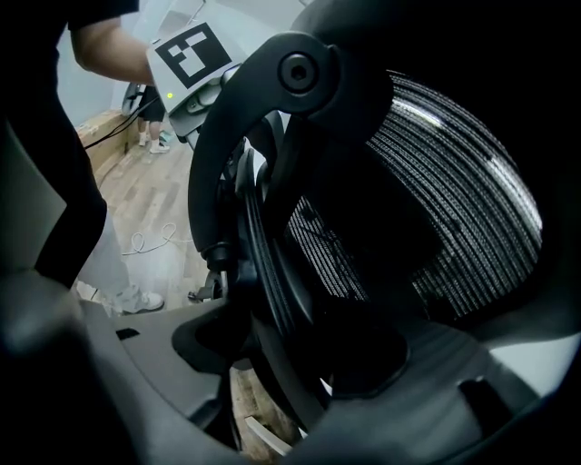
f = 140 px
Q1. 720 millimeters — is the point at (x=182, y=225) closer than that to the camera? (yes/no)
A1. no

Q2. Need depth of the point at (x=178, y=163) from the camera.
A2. 1380 millimeters

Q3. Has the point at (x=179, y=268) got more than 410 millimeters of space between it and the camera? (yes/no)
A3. yes

